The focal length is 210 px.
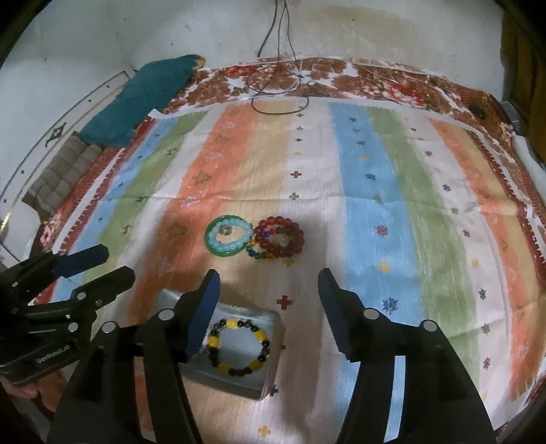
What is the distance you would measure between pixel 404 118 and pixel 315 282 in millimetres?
563

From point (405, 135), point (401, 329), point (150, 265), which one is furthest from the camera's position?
point (405, 135)

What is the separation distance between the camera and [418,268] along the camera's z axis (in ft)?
0.808

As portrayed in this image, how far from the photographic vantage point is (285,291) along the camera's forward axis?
0.857 ft

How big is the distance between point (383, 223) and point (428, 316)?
159 millimetres

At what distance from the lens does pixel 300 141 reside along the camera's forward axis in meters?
0.436

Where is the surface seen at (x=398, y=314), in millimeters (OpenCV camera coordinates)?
(161, 116, 215)

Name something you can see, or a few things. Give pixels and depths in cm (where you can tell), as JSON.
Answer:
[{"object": "dark red bead bracelet", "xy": [281, 235]}, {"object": "striped cloth", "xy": [375, 191], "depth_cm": 33.0}, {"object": "teal pillow", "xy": [143, 99], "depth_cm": 62.0}, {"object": "black-and-yellow bead bracelet", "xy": [238, 345]}, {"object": "multicoloured bead strand", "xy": [260, 254]}, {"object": "black cable", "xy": [280, 92]}]

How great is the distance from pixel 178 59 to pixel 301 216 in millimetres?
1026

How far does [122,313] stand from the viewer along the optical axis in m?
0.245

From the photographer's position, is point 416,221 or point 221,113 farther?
point 221,113

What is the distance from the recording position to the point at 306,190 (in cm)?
34.9

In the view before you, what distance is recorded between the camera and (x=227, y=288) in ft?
0.890

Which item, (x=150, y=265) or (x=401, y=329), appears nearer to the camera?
(x=401, y=329)

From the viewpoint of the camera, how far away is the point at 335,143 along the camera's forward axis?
0.419m

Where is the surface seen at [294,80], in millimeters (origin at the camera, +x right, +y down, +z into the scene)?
(82, -530, 644)

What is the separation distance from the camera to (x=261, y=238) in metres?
0.309

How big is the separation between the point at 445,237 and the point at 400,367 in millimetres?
221
